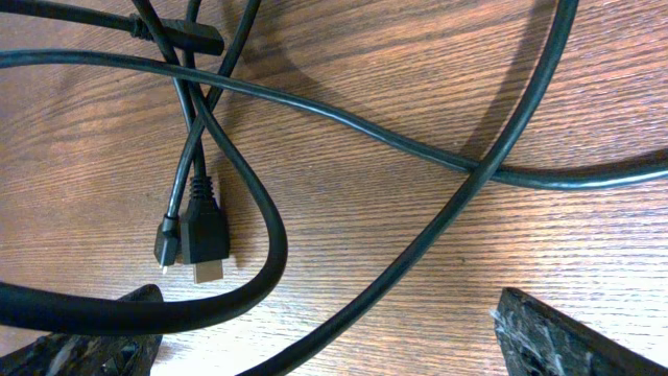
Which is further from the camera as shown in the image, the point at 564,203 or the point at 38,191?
the point at 38,191

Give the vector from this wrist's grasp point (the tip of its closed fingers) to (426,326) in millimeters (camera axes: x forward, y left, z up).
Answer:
(39, -38, -21)

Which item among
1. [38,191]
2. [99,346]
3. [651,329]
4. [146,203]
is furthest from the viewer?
[38,191]

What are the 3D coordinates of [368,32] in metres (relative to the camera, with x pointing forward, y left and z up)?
(0.144, -0.016, 0.066)

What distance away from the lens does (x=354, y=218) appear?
147 millimetres

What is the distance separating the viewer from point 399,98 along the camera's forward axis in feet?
0.455

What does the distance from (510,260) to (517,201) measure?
2.2 cm

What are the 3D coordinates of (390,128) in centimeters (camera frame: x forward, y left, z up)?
(14.0, -2.5, 2.4)

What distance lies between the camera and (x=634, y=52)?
107 mm

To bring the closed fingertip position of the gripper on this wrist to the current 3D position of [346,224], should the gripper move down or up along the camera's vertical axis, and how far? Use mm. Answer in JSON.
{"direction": "up", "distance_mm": 18}

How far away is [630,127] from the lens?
107 millimetres

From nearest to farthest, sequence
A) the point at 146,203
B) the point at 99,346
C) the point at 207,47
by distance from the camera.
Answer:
the point at 99,346 → the point at 207,47 → the point at 146,203

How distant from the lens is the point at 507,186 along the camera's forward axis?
12.2 cm

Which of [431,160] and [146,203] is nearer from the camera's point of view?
[431,160]

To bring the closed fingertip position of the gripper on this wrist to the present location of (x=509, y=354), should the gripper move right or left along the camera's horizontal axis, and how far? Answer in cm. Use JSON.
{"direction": "right", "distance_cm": 4.8}

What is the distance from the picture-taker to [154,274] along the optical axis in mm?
199

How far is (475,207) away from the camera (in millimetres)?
127

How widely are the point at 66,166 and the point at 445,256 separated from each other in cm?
25.8

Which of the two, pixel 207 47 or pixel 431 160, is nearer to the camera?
pixel 431 160

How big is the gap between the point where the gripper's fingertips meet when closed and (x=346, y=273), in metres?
0.054

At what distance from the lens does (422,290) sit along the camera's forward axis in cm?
13.5

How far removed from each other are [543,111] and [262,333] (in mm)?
154

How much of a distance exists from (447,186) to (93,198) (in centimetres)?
22.4

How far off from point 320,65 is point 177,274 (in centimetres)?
13.8

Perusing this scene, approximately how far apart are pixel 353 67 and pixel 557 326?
118 millimetres

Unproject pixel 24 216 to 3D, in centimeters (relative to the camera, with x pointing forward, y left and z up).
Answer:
(26.0, 23.8, -2.3)

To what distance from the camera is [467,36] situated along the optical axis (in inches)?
5.04
